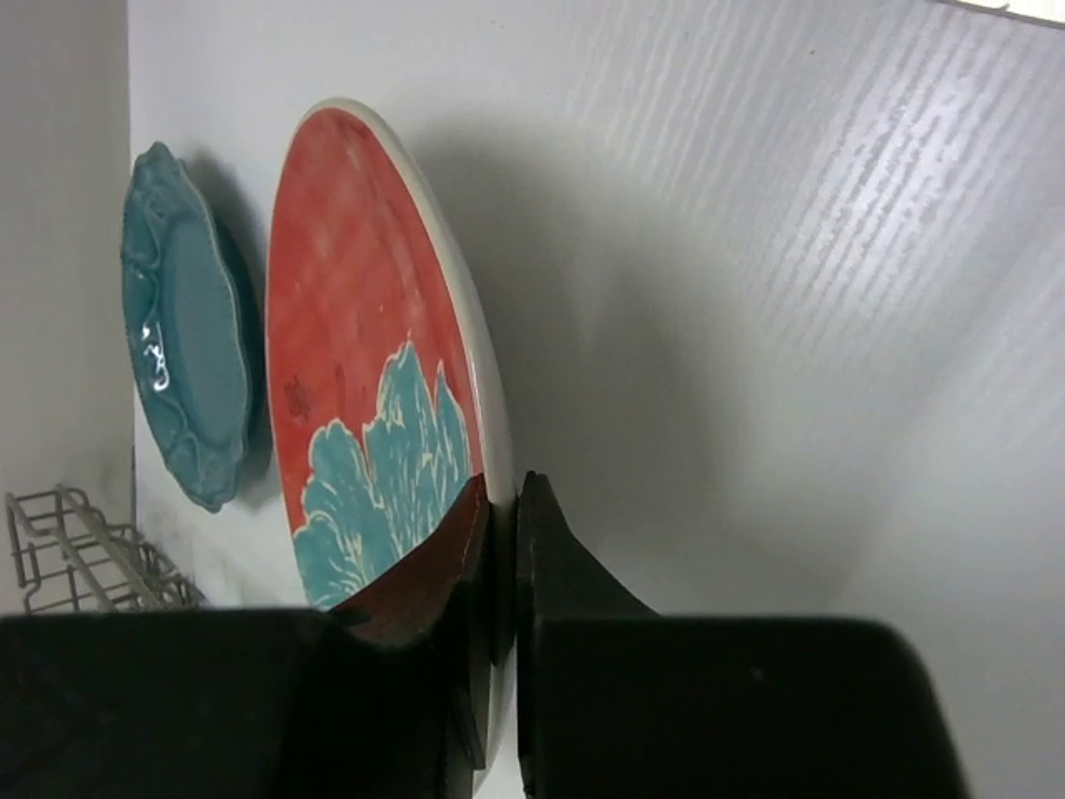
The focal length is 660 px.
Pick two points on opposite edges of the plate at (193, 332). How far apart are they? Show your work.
Actual span: about 19.7 cm
Edge pixels: (159, 143), (224, 501)
Apparent span = sqrt((224 - 159)^2 + (501 - 143)^2) = 364 px
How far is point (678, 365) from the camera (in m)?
0.168
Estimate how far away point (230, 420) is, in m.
0.374
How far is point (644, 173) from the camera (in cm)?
16.6
